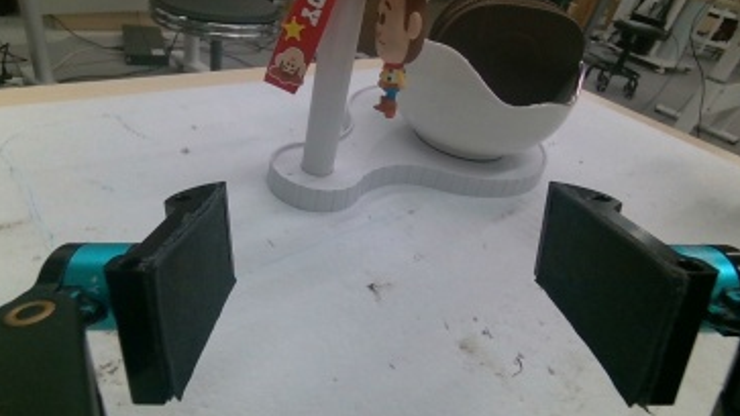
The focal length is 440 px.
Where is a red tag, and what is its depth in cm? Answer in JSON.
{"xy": [308, 23], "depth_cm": 19.3}
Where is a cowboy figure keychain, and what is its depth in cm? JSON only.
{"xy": [394, 23], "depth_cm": 19.8}
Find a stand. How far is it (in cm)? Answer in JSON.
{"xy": [404, 172], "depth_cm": 29.8}
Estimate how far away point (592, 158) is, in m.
0.408
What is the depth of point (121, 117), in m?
0.305
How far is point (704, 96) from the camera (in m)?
2.453
